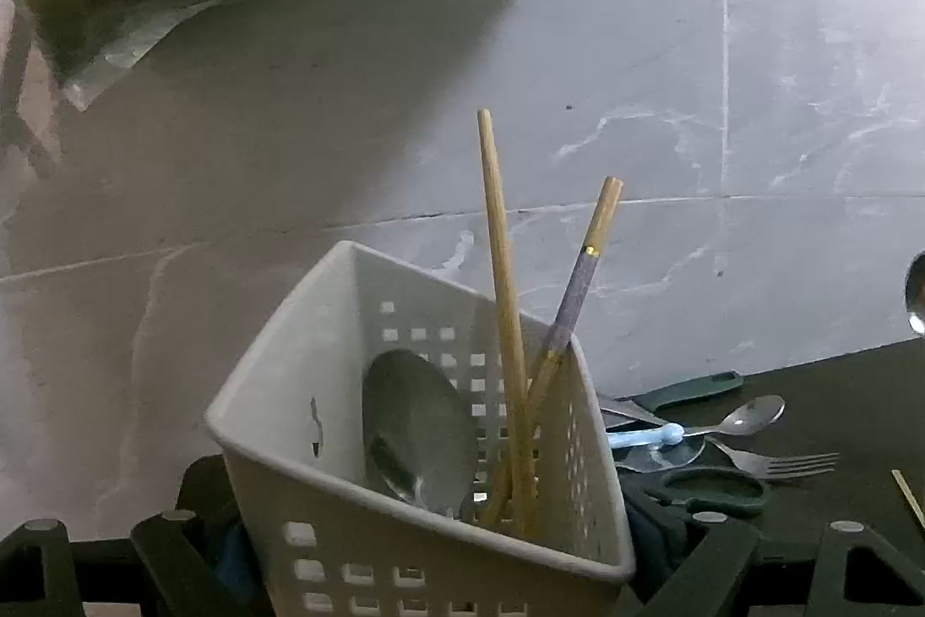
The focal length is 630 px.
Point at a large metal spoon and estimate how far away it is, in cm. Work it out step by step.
Location: (416, 438)
Opposite edges: (363, 436), (476, 432)
Apparent size = sqrt((476 - 363)^2 + (436 - 432)^2) = 113 px
True size ≈ 3.6 cm
Distance = focal length * true size / apparent size = 630 * 3.6 / 113 = 20.1 cm
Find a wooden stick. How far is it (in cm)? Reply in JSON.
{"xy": [923, 523], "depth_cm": 27.6}
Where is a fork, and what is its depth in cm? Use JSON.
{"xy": [786, 466], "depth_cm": 34.3}
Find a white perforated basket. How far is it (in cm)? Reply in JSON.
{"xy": [439, 589], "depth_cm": 10.7}
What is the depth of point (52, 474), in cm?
37.6
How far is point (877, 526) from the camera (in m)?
0.28
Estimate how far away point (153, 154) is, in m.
0.32
